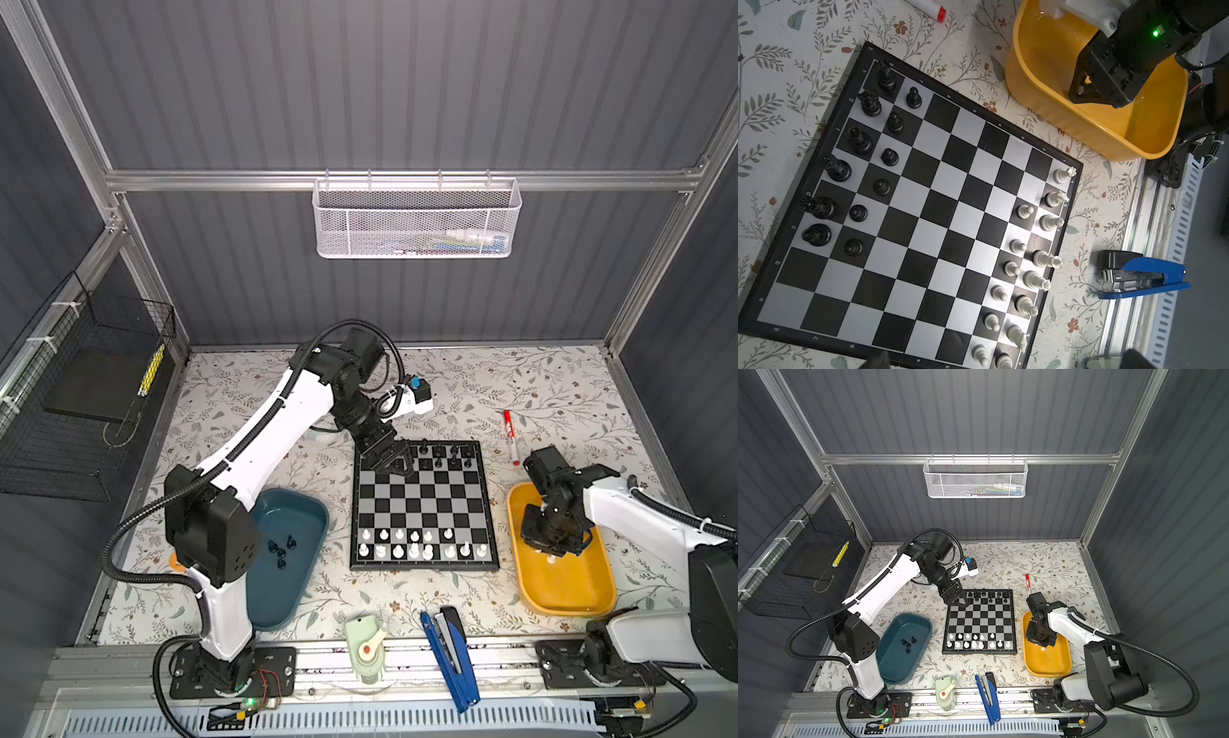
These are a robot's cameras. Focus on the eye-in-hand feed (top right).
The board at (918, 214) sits 20.4 cm from the gripper's fingertips.
